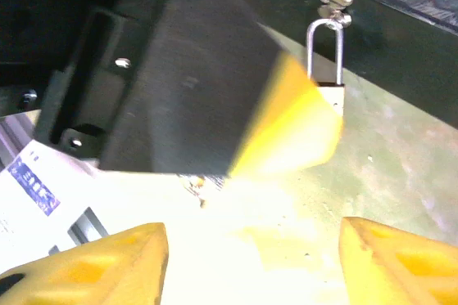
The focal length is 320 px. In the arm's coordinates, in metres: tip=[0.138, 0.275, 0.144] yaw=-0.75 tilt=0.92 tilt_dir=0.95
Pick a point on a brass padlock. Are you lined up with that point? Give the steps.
Brass padlock: at (336, 95)
Going straight down, the gripper lands at: (287, 256)
Error right in the image ≈ 0.044 m
Error up in the image ≈ 0.107 m
Image right, in the arm's axes = (cos(yaw), sin(yaw)) = (cos(-0.75), sin(-0.75)) = (0.732, -0.682)
Image up, in the arm's axes = (-sin(yaw), cos(yaw)) = (0.682, 0.732)
Move = error right × image right + error up × image up = 0.044 × (0.732, -0.682) + 0.107 × (0.682, 0.732) = (0.105, 0.048) m
Target = tip + move = (0.138, 0.275) + (0.105, 0.048) = (0.243, 0.323) m
Distance to move = √(0.105² + 0.048²) = 0.115 m
Lined up (within 0.02 m)? 0.115 ≥ 0.02, so no
